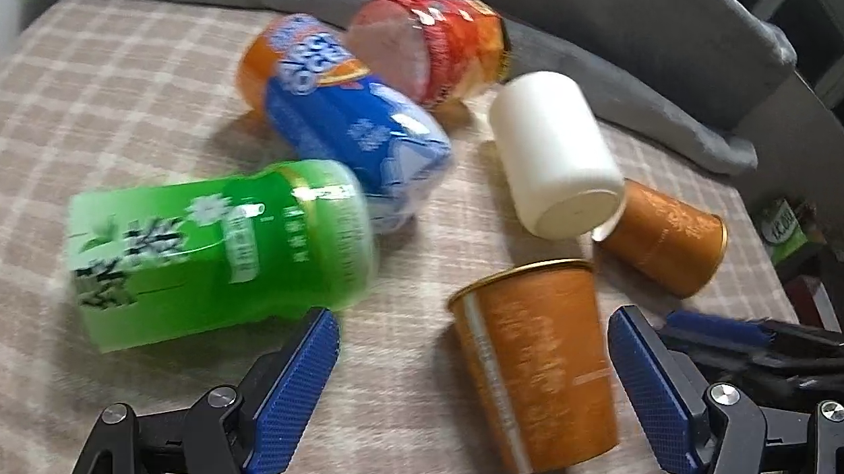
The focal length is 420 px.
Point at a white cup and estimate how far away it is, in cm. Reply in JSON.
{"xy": [563, 176], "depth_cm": 23.1}
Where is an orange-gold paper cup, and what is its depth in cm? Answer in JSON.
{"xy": [530, 334], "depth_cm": 15.5}
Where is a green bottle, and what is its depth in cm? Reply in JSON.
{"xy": [166, 262], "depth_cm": 10.5}
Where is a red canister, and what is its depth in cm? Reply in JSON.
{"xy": [436, 49], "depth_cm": 22.6}
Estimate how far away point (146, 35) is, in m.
0.22
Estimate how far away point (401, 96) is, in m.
0.20
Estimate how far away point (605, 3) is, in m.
0.37
